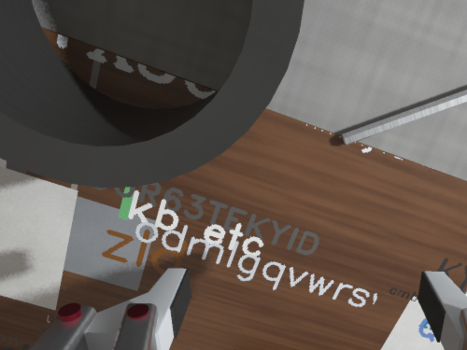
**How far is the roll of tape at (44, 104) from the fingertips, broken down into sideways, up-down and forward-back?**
Estimate: 2.9 in to the left, 1.8 in up and 0.8 in forward.

